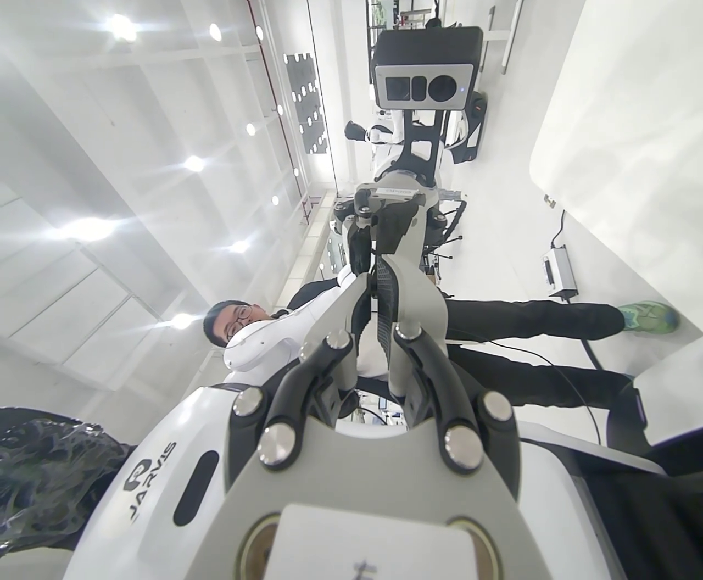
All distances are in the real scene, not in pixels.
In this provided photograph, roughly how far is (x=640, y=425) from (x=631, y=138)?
0.688 metres

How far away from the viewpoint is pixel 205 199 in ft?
12.338

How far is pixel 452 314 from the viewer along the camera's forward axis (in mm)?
818

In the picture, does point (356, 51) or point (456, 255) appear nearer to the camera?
point (456, 255)

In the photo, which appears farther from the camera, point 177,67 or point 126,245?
point 177,67

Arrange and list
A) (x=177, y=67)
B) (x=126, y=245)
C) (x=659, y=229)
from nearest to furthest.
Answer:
(x=659, y=229), (x=126, y=245), (x=177, y=67)

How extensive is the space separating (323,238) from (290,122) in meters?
2.658

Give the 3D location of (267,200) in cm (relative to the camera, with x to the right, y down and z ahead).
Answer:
(-211.5, -142.4, 488.9)

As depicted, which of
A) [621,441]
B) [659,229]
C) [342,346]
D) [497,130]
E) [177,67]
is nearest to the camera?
[342,346]

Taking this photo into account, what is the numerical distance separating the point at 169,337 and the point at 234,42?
4927 mm

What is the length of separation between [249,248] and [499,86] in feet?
14.160

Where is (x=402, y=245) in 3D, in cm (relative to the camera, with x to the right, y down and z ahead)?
(1.9, -1.6, 15.4)

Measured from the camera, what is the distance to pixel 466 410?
64mm

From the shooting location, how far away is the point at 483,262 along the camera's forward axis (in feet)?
8.237

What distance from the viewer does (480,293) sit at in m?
2.576

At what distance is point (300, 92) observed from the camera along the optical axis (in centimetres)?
540.8

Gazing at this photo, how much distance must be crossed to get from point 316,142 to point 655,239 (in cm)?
669.7

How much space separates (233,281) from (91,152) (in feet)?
7.399

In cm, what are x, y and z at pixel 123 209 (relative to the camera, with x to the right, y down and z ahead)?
(-298.7, -74.1, 294.0)

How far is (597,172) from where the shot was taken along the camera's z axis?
0.338m

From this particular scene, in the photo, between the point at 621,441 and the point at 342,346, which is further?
the point at 621,441

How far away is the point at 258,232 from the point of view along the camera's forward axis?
472.9 cm

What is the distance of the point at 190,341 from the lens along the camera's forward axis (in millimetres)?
3579
